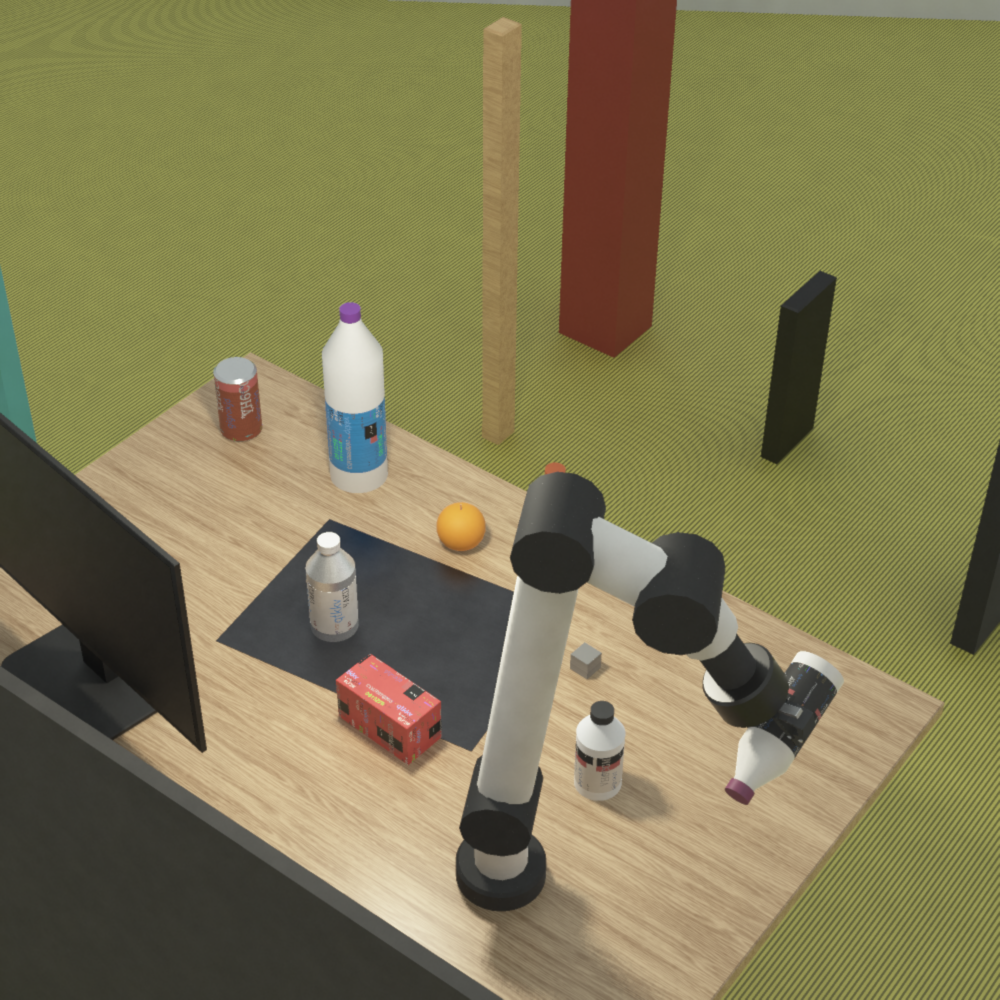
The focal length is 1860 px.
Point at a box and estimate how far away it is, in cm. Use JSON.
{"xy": [389, 709], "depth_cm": 238.6}
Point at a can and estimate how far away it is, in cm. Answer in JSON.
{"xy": [238, 399], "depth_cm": 283.7}
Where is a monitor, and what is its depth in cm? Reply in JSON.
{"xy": [94, 600], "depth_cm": 235.6}
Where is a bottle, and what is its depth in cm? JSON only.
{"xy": [770, 740], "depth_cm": 198.6}
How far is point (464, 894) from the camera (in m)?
2.25
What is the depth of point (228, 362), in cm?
284.9
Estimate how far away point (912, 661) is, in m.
3.69
